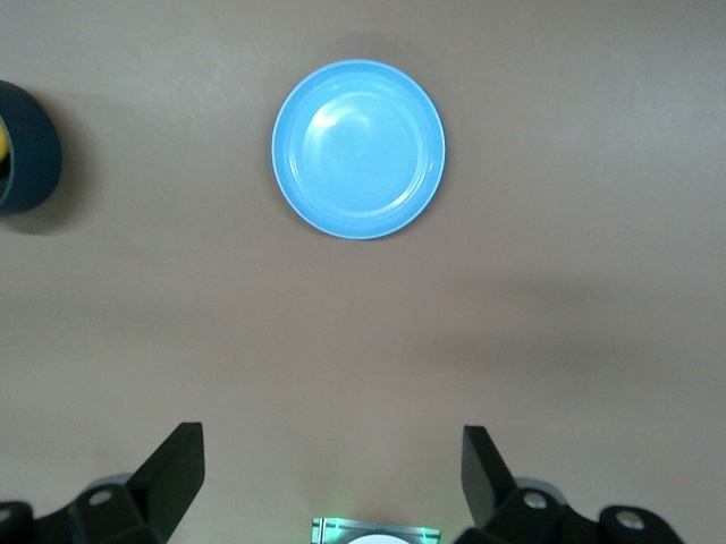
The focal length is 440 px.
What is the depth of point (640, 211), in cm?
52.7
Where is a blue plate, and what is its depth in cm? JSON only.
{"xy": [359, 150], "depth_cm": 51.6}
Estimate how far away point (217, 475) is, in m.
0.641
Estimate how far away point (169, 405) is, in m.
0.616
